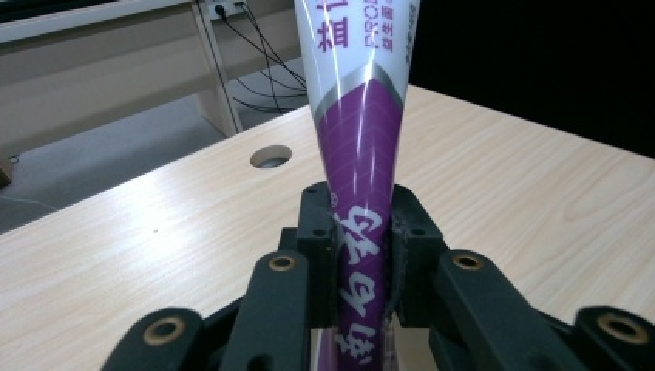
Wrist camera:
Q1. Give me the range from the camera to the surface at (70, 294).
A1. About 0.263 m.

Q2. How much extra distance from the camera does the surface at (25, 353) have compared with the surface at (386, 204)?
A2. About 0.141 m.

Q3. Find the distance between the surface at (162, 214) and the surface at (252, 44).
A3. About 1.210 m.

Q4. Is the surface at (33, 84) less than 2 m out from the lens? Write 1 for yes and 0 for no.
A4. 1

